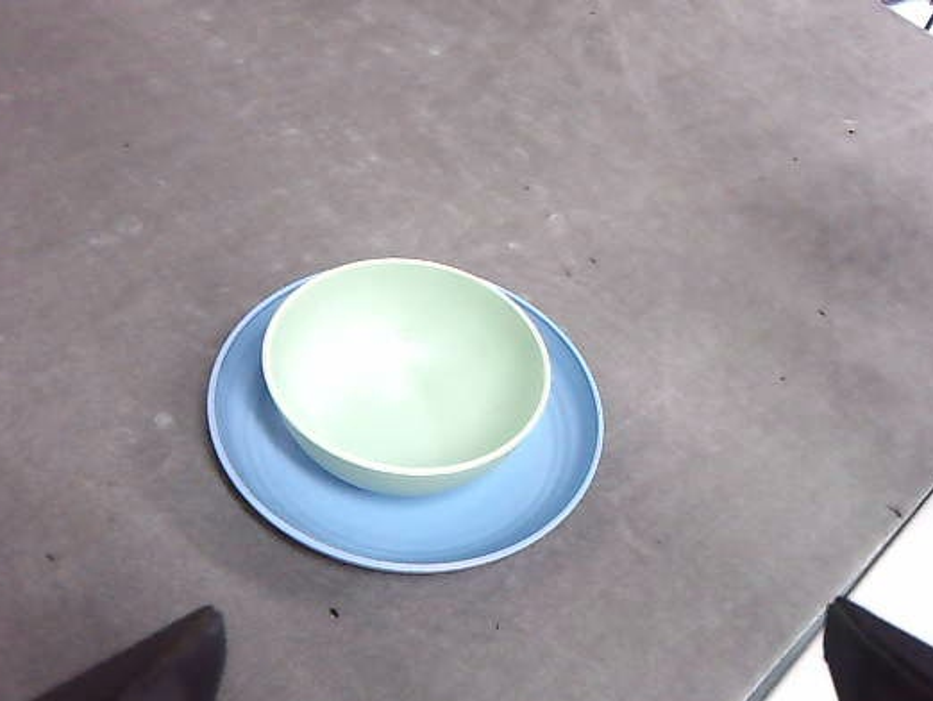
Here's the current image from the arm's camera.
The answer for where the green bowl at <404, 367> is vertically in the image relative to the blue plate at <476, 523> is up.
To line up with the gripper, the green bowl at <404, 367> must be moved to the right in this image.
